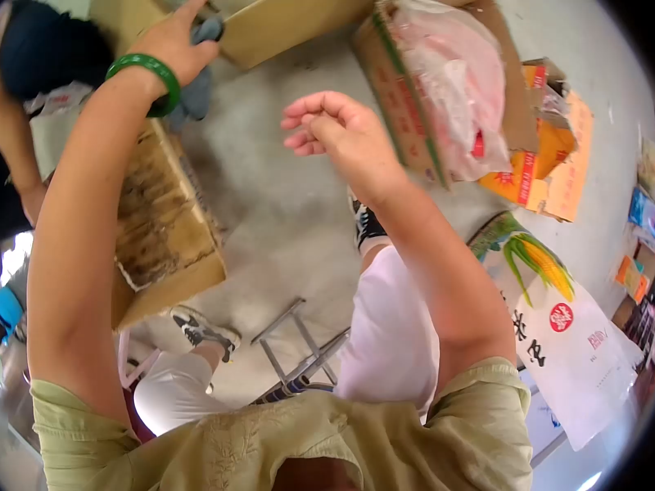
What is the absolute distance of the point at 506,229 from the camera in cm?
59.3

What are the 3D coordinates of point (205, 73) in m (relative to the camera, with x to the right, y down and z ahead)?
(-0.120, -0.179, 0.192)

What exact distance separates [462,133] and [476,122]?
2.52 inches

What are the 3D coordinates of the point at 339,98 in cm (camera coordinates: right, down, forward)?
(1.5, -14.0, 21.2)

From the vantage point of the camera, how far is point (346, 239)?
2.234 feet

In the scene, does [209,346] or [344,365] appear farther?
[209,346]

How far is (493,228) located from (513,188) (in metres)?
0.205

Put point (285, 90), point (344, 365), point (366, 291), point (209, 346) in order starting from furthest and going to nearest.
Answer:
point (209, 346) → point (285, 90) → point (366, 291) → point (344, 365)

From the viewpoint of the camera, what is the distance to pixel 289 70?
1.487 feet

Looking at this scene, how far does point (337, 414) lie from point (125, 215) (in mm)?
638

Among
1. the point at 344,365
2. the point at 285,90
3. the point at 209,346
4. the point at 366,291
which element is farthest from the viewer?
the point at 209,346

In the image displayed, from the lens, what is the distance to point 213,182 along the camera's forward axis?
1.839 ft

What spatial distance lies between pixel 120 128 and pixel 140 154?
1.535 ft

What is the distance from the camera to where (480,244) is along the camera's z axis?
2.089 ft

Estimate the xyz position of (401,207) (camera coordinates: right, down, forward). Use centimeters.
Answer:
(6.5, -3.3, 21.4)

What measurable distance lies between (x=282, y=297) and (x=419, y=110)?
62.1 cm

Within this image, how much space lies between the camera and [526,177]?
0.408 meters

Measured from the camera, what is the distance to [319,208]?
2.055 ft

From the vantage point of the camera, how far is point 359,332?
0.338m

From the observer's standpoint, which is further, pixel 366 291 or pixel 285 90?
pixel 285 90

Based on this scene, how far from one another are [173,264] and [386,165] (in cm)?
59.6

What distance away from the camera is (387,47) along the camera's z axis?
0.929 feet
